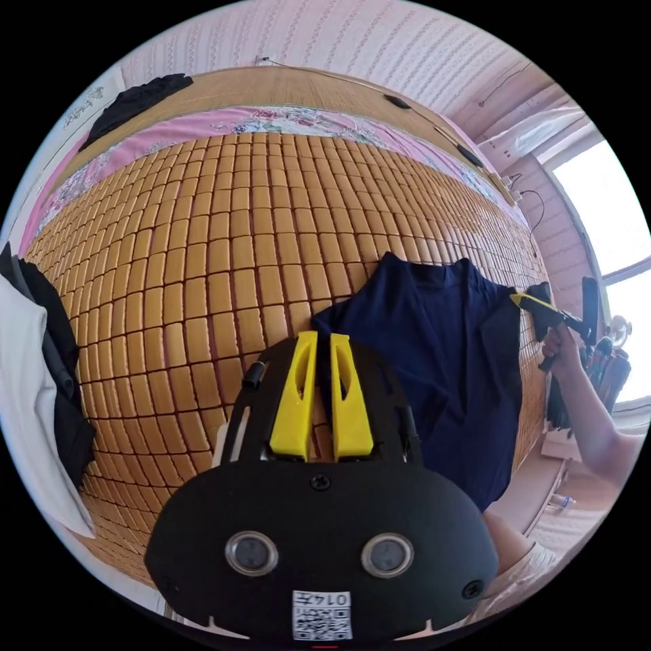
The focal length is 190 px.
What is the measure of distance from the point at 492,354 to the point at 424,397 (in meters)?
0.22

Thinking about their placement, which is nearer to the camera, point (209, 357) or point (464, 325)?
point (209, 357)

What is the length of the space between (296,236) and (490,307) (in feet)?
1.36

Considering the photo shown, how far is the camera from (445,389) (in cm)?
25.6

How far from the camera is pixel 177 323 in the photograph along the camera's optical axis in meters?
0.17

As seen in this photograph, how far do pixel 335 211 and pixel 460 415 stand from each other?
389 millimetres

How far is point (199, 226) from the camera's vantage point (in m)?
0.19

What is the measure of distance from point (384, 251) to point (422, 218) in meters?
0.15

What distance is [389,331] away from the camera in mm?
235

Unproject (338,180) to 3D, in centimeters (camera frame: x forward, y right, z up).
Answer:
(26.7, 1.8, 26.3)

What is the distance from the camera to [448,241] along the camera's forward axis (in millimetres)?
316

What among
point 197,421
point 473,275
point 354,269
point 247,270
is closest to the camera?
point 197,421

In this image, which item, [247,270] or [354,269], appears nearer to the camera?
[247,270]

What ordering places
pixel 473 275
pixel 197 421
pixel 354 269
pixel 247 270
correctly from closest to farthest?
pixel 197 421 → pixel 247 270 → pixel 354 269 → pixel 473 275

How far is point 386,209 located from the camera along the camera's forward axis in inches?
11.01

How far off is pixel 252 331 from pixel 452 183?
682mm

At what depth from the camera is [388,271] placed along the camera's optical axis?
23.8 centimetres

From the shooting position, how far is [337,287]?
0.757ft

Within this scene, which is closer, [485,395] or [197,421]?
[197,421]

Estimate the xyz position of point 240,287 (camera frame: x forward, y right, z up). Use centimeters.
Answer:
(19.4, -9.6, 5.0)

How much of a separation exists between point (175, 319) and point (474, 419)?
1.598 ft

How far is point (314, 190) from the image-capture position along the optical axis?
0.812ft

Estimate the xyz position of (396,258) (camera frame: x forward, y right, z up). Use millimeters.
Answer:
(245, 96, 105)
